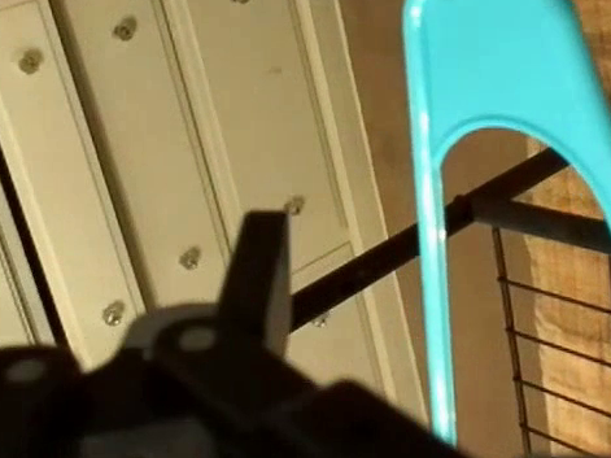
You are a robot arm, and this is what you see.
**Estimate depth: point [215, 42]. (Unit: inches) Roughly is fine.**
69 inches

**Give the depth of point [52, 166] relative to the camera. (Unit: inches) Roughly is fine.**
62 inches

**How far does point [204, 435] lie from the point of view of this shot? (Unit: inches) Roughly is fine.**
4 inches

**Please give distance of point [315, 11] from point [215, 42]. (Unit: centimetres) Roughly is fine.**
24 centimetres

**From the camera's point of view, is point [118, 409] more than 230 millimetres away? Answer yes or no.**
no

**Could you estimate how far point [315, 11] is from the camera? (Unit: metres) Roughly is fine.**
1.89 metres

